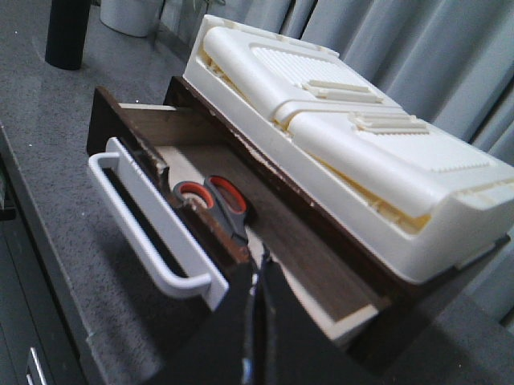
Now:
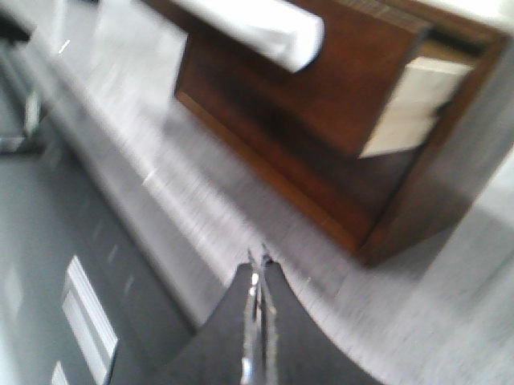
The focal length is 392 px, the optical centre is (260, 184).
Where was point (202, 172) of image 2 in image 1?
[143, 326]
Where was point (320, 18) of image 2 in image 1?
hidden
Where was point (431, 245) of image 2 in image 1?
out of view
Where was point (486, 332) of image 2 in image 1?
out of view
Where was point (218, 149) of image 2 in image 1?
hidden
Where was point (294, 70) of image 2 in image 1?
hidden
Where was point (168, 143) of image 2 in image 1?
[114, 286]
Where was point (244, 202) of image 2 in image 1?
hidden
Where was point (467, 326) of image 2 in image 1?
out of view
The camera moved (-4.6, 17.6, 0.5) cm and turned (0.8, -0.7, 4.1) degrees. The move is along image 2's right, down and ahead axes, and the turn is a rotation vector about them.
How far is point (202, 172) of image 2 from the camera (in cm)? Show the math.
Same point in image 1: (143, 326)
Lens distortion: small
Without the rotation = (143, 326) rotated by (-0.8, 0.7, -4.1) degrees = (158, 340)
Parallax in y = 340 - 172 = 168 px
Pixels from centre = 340 - 184 = 156 px
Depth = (focal length * move down - pixels from centre * move ahead) / parallax = (392 * 17.6 - 156 * 0.5) / 168 = (6899.2 - 78) / 168 = 6821.2 / 168 = 40.6 cm
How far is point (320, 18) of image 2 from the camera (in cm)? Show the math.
Same point in image 1: hidden, so can't triangulate
Estimated depth: about 24.9 cm
